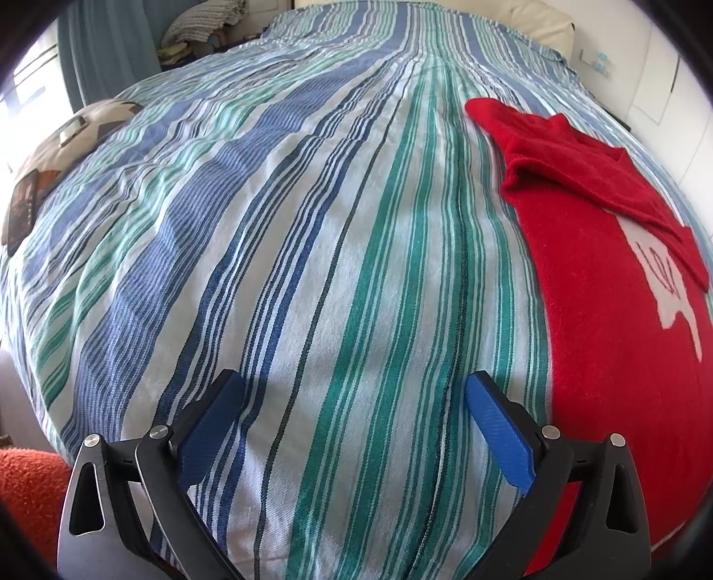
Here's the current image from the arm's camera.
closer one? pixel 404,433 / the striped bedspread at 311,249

Closer: pixel 404,433

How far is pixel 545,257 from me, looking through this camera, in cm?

12.9 cm from the camera.

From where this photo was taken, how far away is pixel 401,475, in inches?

Pixel 401,475 sits about 3.1 in away.

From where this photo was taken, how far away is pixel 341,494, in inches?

Roughly 3.0 in from the viewpoint.

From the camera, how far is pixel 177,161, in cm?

18.7 cm or so.

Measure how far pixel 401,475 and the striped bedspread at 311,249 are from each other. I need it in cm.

roughly 10.3 cm

